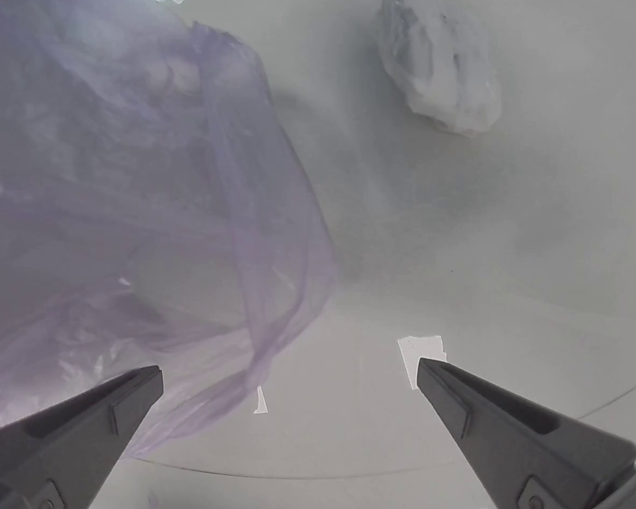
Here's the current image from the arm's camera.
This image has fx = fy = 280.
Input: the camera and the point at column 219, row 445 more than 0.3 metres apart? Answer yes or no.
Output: No
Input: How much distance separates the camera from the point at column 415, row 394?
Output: 0.175 metres
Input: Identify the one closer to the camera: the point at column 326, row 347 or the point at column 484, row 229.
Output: The point at column 484, row 229
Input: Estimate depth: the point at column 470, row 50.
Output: 0.137 metres
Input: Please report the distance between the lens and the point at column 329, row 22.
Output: 0.214 metres
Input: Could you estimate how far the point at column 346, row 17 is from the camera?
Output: 0.209 metres
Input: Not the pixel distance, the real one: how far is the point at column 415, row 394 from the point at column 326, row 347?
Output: 0.070 metres
